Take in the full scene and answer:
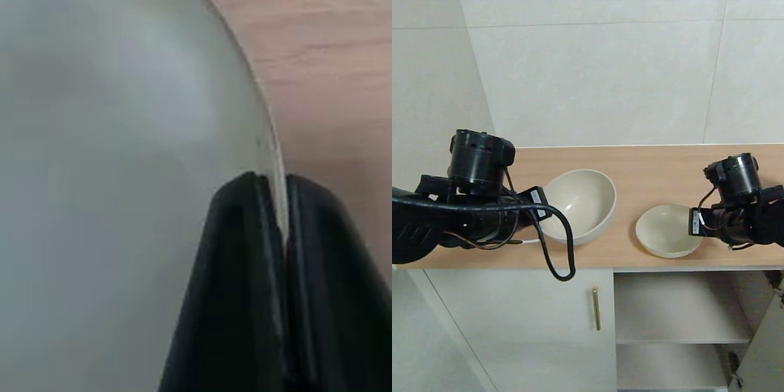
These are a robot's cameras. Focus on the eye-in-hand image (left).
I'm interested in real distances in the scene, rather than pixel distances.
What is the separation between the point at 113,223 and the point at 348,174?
0.057m

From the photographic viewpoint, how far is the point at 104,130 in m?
0.156

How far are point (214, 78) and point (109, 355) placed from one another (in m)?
0.062

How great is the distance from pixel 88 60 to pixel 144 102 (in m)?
0.015

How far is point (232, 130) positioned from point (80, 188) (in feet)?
0.119

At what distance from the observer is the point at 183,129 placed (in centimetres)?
15.1

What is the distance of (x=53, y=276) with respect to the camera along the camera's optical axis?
0.158 metres

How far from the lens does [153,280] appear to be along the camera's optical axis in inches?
5.99

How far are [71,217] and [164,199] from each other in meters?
0.021

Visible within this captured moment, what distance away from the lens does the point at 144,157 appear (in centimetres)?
15.4

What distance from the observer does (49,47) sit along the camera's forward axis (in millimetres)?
157

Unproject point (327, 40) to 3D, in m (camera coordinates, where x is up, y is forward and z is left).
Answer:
(0.039, 0.183, -0.033)

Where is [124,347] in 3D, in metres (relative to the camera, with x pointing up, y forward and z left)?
(-0.032, 0.152, 0.015)

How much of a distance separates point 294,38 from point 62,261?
0.081 meters

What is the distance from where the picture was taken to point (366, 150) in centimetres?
17.2

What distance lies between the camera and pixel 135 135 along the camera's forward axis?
15.4 centimetres

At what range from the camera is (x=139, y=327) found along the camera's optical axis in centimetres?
15.2

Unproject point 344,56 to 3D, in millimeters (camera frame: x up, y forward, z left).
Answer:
(35, 181, -37)
